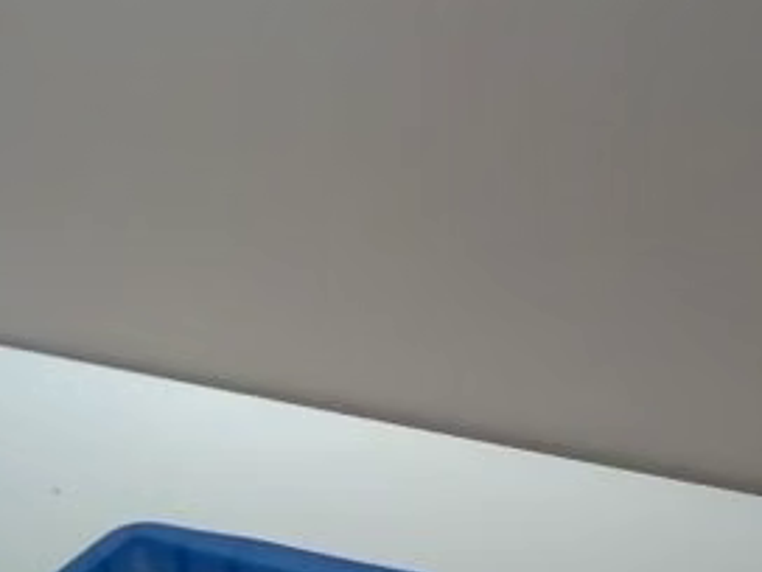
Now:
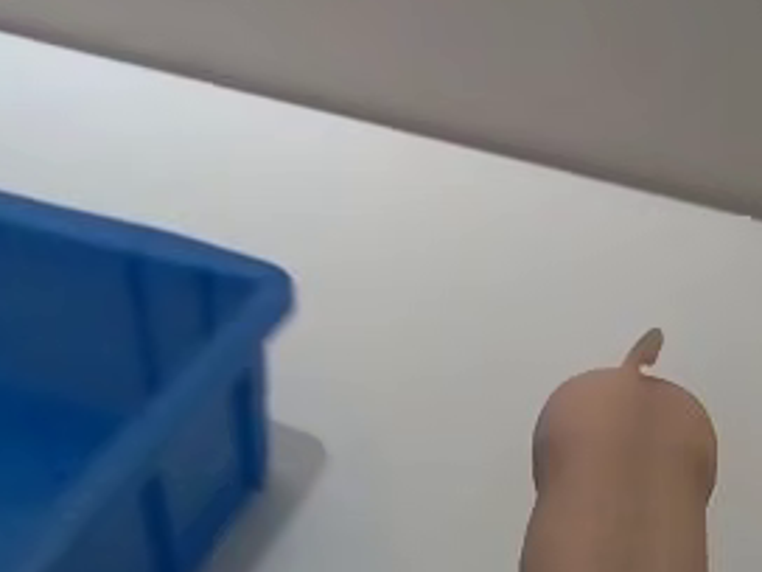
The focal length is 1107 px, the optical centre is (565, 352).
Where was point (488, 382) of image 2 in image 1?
out of view
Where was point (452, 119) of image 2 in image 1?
[634, 449]
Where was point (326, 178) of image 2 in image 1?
[530, 510]
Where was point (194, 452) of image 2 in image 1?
out of view
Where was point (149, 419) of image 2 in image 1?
out of view
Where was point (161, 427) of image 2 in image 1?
out of view
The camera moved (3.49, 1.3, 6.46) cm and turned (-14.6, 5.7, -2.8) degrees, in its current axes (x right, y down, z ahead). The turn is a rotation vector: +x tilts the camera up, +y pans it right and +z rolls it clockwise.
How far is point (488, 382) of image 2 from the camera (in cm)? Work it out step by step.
In image 1: out of view, so can't triangulate
Depth ~ 41.2 cm
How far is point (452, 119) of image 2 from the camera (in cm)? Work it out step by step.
In image 1: (634, 449)
Lens distortion: small
Corrected for the turn = (634, 449) rotated by (14.6, -5.7, 2.8) degrees = (525, 165)
Disparity in x = 525 - 452 = 73 px
Pixels from centre = 525 - 565 = -40 px
Depth = (focal length * move right - pixels from centre * move ahead) / disparity = (1107 * 3.49 - (-40) * 6.46) / 73 = (3863.43 - (-258.4)) / 73 = 4121.83 / 73 = 56.5 cm
